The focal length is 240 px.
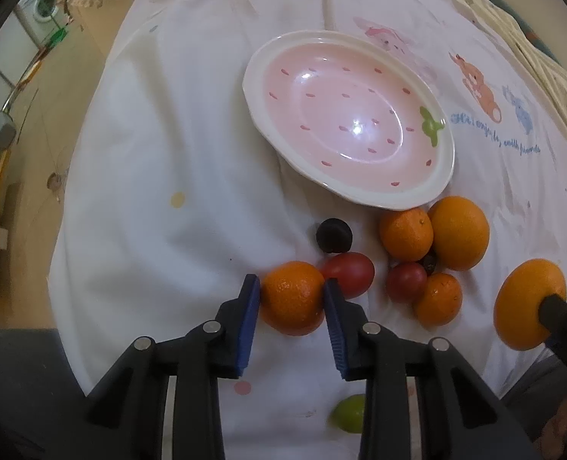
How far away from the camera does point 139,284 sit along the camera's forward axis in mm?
118

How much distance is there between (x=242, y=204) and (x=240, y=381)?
0.362 feet

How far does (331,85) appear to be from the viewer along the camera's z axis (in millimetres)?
191

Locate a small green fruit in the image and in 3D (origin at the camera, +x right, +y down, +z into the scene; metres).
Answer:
(348, 411), at (0.040, 0.116, 0.112)

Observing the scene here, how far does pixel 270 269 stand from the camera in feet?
0.474

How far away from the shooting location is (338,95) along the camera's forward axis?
19.0 cm

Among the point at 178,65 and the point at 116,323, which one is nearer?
the point at 116,323

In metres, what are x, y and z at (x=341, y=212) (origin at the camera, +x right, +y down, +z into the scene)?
(0.041, -0.012, 0.162)

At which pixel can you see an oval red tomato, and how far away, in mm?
(349, 274), 139 mm

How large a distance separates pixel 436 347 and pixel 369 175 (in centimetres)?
13.9

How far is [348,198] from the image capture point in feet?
0.453

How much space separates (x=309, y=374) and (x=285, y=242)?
0.292 feet

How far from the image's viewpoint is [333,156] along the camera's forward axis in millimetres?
172

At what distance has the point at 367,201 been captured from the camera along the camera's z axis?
0.457 ft

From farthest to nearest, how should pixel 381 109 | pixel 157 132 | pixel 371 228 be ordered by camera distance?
pixel 381 109
pixel 371 228
pixel 157 132

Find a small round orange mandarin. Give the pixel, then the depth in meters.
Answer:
[292,303], 0.110 meters

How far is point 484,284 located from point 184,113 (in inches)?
11.66

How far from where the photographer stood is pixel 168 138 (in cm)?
13.5

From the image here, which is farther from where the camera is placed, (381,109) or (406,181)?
(381,109)

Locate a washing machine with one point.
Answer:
(45,4)

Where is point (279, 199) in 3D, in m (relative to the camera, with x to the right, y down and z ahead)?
(-0.002, -0.020, 0.152)
